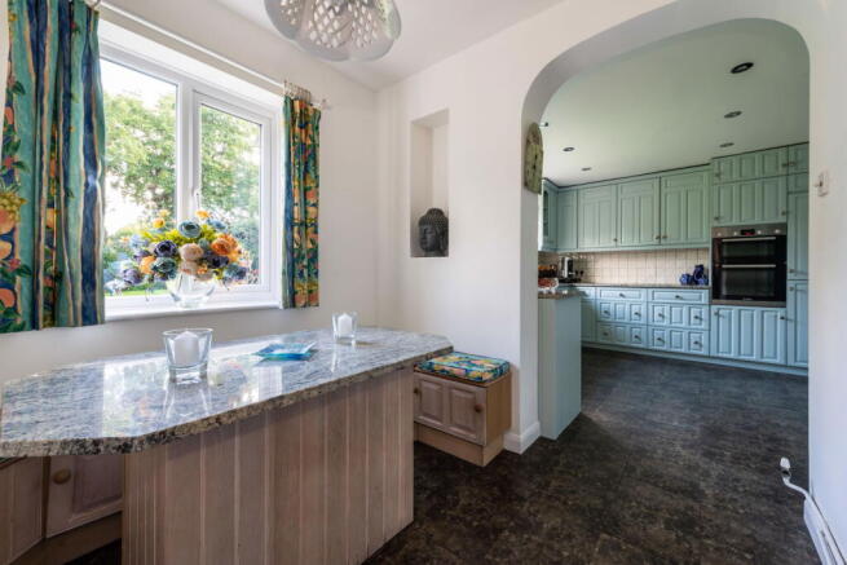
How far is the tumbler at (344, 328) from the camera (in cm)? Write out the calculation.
Endpoints: (344, 312), (344, 343)
Real span ≈ 14.8 cm
Span in pixels = 343 - 312 = 31 px
Focal length ≈ 330 px
Distance = focal length · real span / span in pixels = 330 · 14.8 / 31 = 157.5 cm
